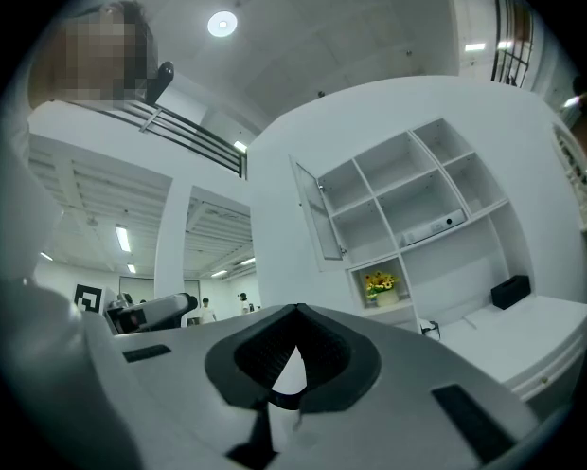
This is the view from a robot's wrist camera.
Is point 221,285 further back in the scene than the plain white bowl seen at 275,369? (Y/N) Not found.
